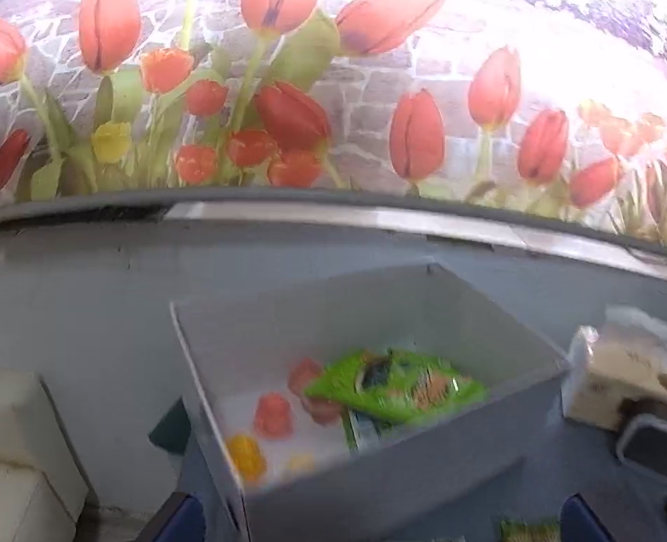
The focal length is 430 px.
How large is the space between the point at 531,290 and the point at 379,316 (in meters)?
0.239

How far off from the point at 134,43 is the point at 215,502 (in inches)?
18.40

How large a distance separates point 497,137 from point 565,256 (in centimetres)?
20.9

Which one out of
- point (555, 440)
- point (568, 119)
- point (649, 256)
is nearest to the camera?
point (555, 440)

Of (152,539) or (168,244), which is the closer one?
(152,539)

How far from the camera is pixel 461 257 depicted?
1.773 feet

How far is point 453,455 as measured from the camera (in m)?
0.281

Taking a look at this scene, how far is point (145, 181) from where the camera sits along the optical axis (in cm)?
44.7

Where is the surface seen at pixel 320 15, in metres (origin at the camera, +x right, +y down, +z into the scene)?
(-0.022, -0.267, 0.391)

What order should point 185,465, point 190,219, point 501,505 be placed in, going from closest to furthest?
1. point 501,505
2. point 185,465
3. point 190,219

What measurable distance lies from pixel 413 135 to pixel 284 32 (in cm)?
17.7

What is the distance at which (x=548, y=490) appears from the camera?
0.329 metres

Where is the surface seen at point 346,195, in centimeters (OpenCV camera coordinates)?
(1.2, -8.2, 46.3)

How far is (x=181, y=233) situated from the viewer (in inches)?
20.99

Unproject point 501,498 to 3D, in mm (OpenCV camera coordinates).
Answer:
(148, 197, 322)

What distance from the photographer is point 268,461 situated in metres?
0.349

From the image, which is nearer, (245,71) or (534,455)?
(534,455)

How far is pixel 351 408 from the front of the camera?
0.382 m

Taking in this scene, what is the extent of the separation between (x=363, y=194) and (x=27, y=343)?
1.941ft

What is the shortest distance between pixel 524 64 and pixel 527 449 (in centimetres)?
40.7

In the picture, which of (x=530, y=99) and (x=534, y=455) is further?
(x=530, y=99)

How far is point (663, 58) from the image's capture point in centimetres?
37.4

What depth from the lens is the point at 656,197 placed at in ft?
1.491
